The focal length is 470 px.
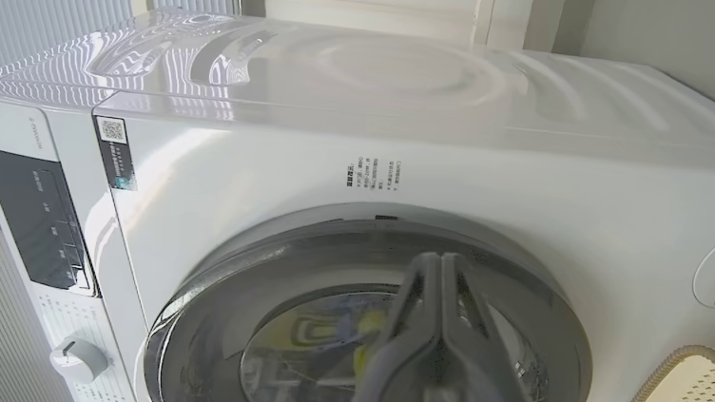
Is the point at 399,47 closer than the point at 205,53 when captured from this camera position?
No

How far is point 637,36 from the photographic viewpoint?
0.751 meters

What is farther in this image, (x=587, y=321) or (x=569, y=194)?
(x=587, y=321)

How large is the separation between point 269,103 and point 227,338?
0.757ft

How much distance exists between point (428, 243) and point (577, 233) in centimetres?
14.4

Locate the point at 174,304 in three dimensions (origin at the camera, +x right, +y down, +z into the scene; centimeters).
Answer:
(-15.6, 8.9, 42.8)

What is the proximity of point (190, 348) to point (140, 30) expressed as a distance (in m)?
0.379

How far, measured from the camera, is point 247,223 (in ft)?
1.408

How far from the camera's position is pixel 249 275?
408mm

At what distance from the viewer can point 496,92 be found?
48.7 cm

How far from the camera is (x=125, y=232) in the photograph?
17.63 inches

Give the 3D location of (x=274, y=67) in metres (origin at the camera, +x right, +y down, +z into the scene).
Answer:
(-0.085, -0.139, 0.500)

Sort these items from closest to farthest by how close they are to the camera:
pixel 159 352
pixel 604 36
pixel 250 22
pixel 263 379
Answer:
pixel 159 352, pixel 263 379, pixel 250 22, pixel 604 36

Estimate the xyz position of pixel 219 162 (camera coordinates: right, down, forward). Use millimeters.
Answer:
(-111, -32, 399)

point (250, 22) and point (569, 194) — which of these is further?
point (250, 22)

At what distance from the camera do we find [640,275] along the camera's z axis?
42.0 centimetres

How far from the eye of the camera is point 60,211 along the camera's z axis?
17.67 inches

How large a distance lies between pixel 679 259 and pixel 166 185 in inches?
18.57

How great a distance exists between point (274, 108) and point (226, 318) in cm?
19.7

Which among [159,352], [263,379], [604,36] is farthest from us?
[604,36]

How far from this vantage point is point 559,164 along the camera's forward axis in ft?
1.208

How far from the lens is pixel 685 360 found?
17.08 inches

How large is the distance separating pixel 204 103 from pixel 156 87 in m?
0.056
